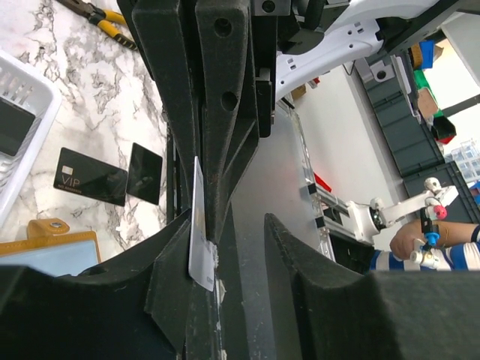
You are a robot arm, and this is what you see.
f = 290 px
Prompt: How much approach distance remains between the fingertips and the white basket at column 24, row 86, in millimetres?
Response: roughly 192 millimetres

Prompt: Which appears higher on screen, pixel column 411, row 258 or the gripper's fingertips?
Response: the gripper's fingertips

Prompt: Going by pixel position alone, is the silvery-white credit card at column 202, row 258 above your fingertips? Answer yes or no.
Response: no

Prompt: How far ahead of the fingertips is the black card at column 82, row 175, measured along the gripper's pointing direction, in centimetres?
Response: roughly 14.7 centimetres

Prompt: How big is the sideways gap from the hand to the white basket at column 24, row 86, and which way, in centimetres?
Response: left 22.2 centimetres

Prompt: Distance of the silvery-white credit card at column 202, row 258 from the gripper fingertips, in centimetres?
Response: roughly 2.5 centimetres

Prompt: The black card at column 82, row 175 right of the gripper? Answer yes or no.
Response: no

